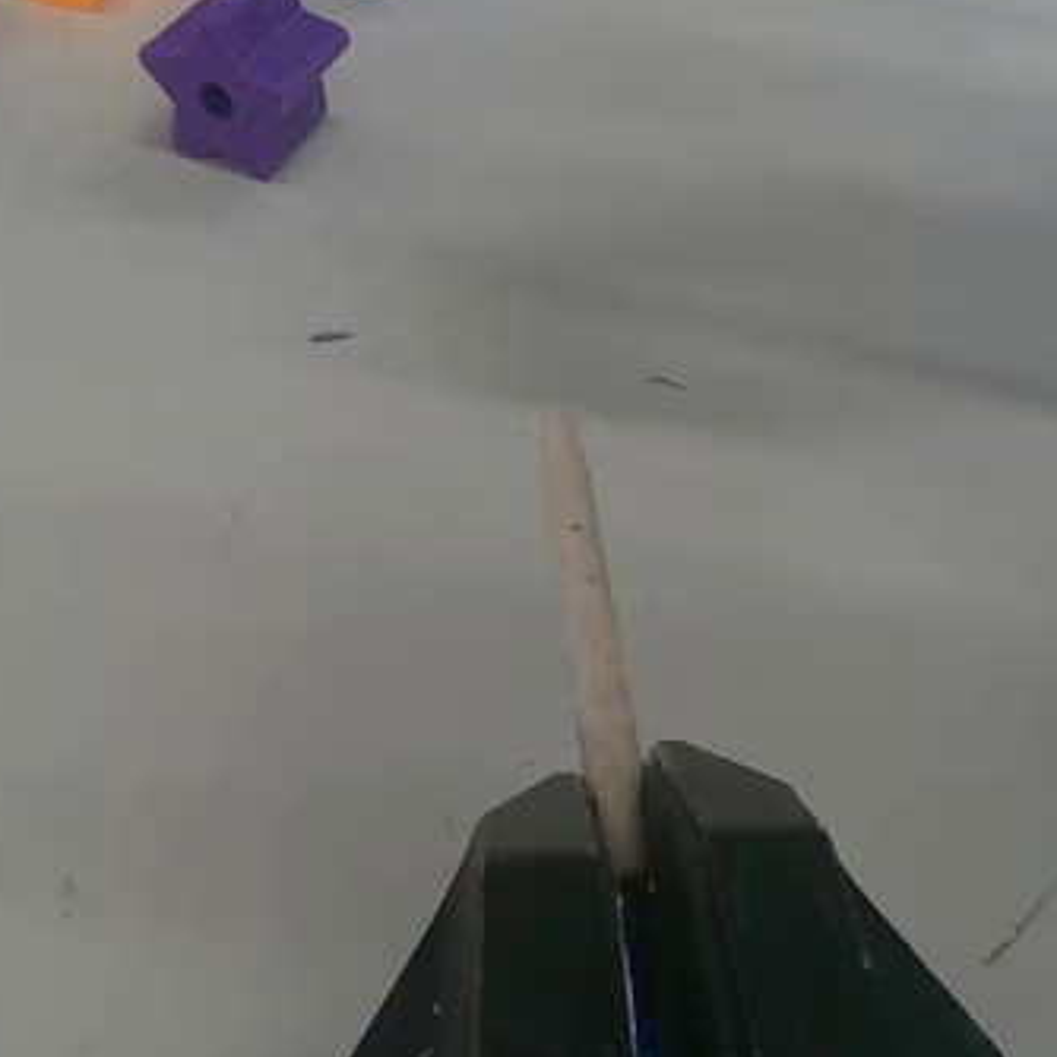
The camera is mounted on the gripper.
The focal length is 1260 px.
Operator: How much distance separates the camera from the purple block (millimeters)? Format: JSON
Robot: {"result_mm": 240}
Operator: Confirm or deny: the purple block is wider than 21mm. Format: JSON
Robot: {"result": true}
